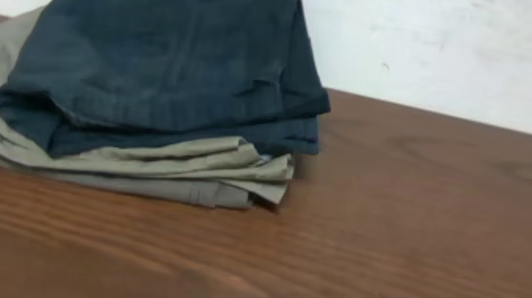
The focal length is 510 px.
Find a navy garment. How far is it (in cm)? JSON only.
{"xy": [163, 60], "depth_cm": 43.0}
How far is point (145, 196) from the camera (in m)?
0.384
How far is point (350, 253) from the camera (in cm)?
36.9
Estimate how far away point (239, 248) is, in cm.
35.5
